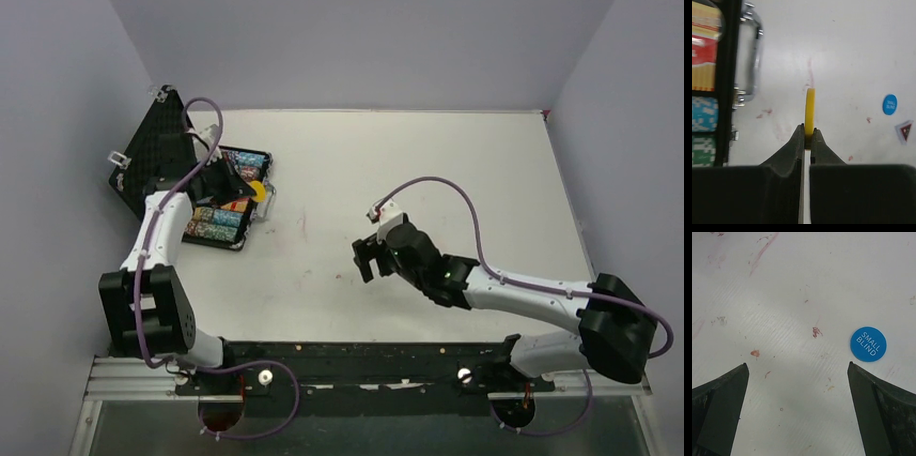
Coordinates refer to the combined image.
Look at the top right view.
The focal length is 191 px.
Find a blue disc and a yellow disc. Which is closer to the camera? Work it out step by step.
Blue disc: at (889, 104), depth ~ 45.3 cm
Yellow disc: at (810, 109), depth ~ 13.2 cm
Depths: 13.2 < 45.3
Closer to the camera: yellow disc
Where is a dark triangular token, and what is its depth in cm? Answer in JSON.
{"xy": [905, 131], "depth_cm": 50.2}
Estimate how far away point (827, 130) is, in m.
0.358
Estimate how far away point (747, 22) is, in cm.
25.0
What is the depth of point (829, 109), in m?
0.354
